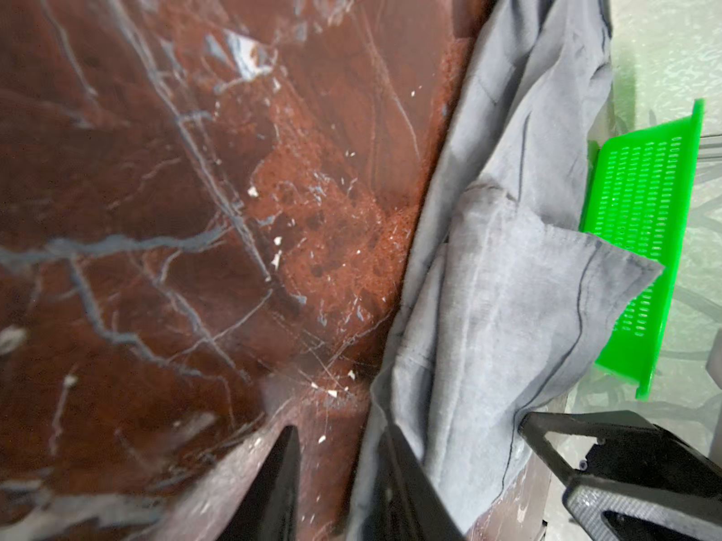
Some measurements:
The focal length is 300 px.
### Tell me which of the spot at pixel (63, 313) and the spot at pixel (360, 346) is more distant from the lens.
spot at pixel (360, 346)

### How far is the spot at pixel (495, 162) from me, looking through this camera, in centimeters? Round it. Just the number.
16

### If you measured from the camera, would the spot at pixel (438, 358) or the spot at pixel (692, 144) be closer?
spot at pixel (438, 358)

